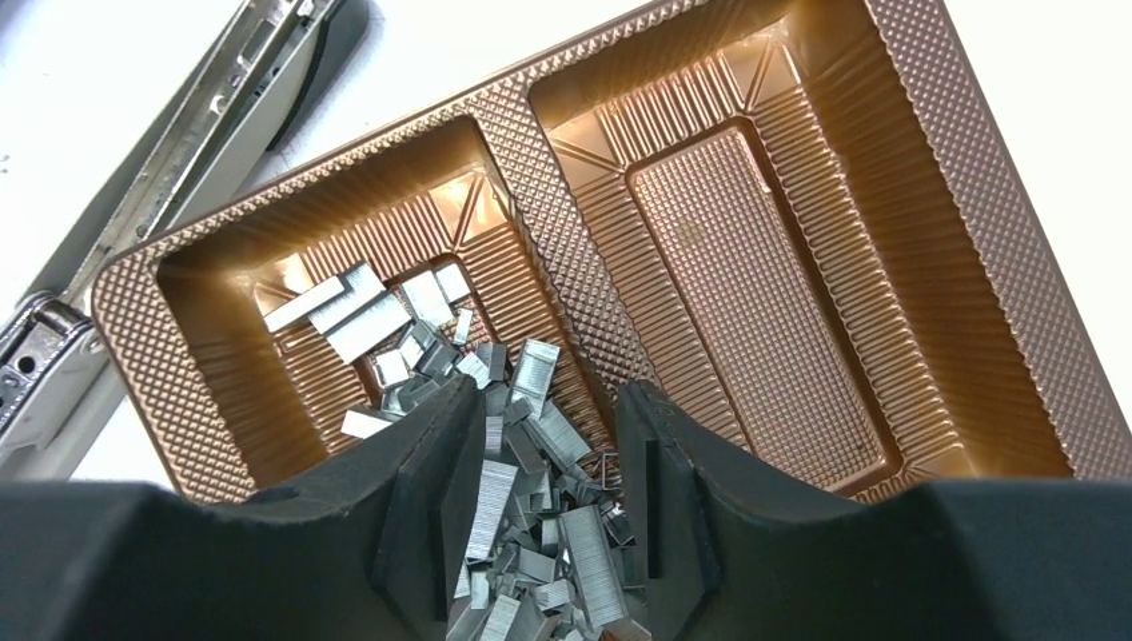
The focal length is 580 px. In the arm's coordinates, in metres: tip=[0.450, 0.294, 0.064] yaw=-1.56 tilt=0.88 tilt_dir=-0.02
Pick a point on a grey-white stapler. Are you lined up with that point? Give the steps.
Grey-white stapler: pixel (187, 160)
Where the gripper would land if lowered straight down: (547, 376)
Offset right in the picture ≈ -0.112 m
Offset up in the picture ≈ 0.068 m
Picture right, in the arm's axes = (cos(yaw), sin(yaw)) = (cos(-1.56), sin(-1.56)) = (0.011, -1.000)
Picture up, in the arm's axes = (-sin(yaw), cos(yaw)) = (1.000, 0.011)
Move = offset right × picture right + offset up × picture up = -0.112 × (0.011, -1.000) + 0.068 × (1.000, 0.011) = (0.067, 0.113) m
Target = tip + move = (0.450, 0.294) + (0.067, 0.113) = (0.517, 0.407) m
Length of the move = √(0.067² + 0.113²) = 0.131 m
Lined up (within 0.02 m)? 0.131 ≥ 0.02, so no
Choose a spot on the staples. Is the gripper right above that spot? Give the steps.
Staples: pixel (534, 461)
Where the gripper would land if lowered straight down: (547, 376)
Offset right in the picture ≈ -0.004 m
Offset up in the picture ≈ -0.027 m
Picture right, in the arm's axes = (cos(yaw), sin(yaw)) = (cos(-1.56), sin(-1.56)) = (0.011, -1.000)
Picture up, in the arm's axes = (-sin(yaw), cos(yaw)) = (1.000, 0.011)
Move = offset right × picture right + offset up × picture up = -0.004 × (0.011, -1.000) + (-0.027) × (1.000, 0.011) = (-0.027, 0.004) m
Target = tip + move = (0.450, 0.294) + (-0.027, 0.004) = (0.423, 0.298) m
Length of the move = √((-0.027)² + 0.004²) = 0.027 m
Lined up (within 0.02 m)? 0.027 ≥ 0.02, so no
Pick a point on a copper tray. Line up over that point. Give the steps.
Copper tray: pixel (541, 175)
Where the gripper would land if lowered straight down: (547, 376)
Offset right in the picture ≈ -0.002 m
Offset up in the picture ≈ 0.057 m
Picture right, in the arm's axes = (cos(yaw), sin(yaw)) = (cos(-1.56), sin(-1.56)) = (0.011, -1.000)
Picture up, in the arm's axes = (-sin(yaw), cos(yaw)) = (1.000, 0.011)
Move = offset right × picture right + offset up × picture up = -0.002 × (0.011, -1.000) + 0.057 × (1.000, 0.011) = (0.057, 0.003) m
Target = tip + move = (0.450, 0.294) + (0.057, 0.003) = (0.507, 0.297) m
Length of the move = √(0.057² + 0.003²) = 0.057 m
Lined up already (within 0.02 m)? 0.057 ≥ 0.02, so no
